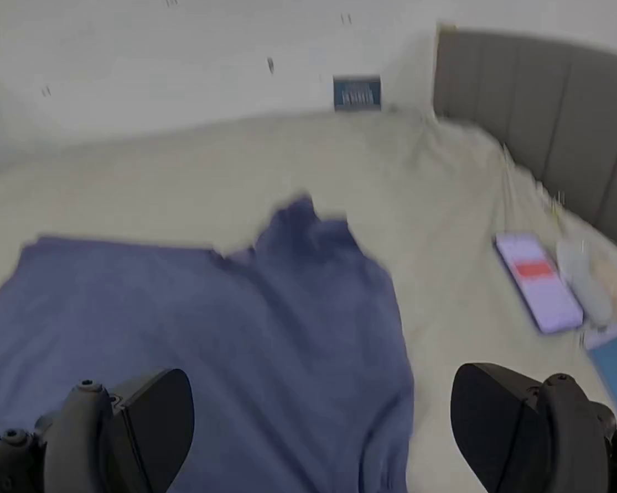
What is the distance between the camera and point 255,447? Answer: 9.6in
Guess how far point 545,346 is from the lens. Answer: 11.4in
In this picture, how far from the camera is point 315,56? Answer: 38.5in
What's the depth to point 468,112? Answer: 29.9in
Does point 493,73 appear deeper in the image than point 570,158? Write 1 for yes and 0 for no. Answer: 1
From this vantage point, how far off is point 187,303? Answer: 15.0in
